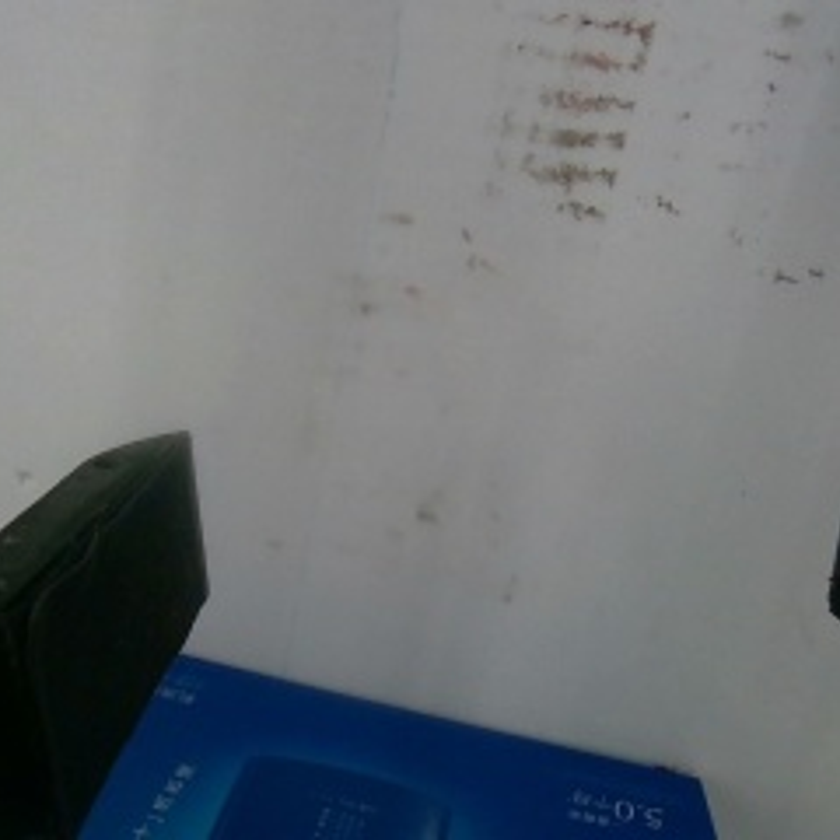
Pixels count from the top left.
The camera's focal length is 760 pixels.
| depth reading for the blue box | 247 mm. |
